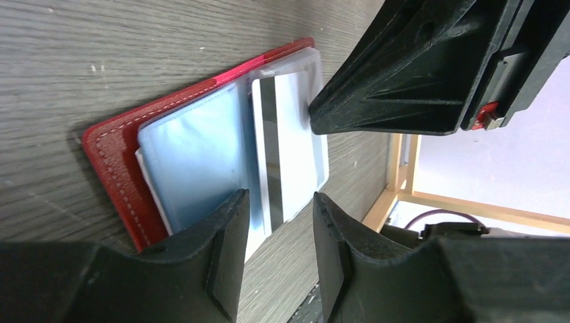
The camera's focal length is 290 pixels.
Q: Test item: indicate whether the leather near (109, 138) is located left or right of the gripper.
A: Left.
